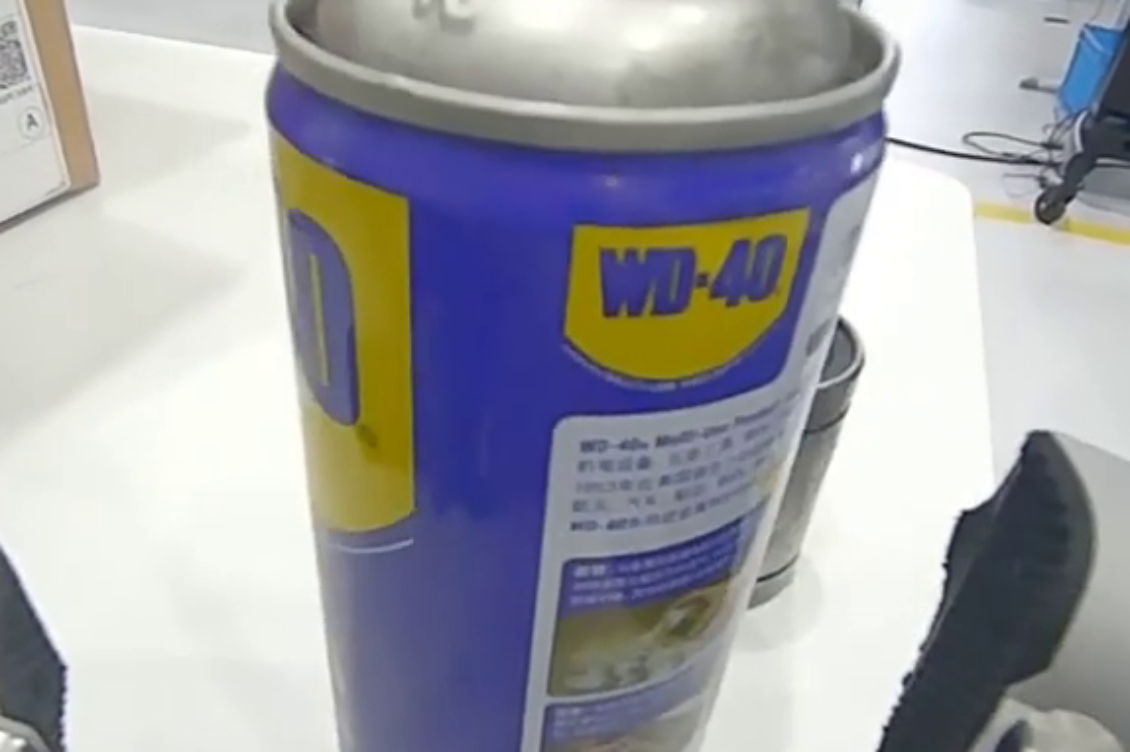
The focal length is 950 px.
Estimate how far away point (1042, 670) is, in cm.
8.2
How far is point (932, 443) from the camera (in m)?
0.308
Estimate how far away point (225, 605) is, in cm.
24.4
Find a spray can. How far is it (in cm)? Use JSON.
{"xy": [569, 243], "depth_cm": 7.8}
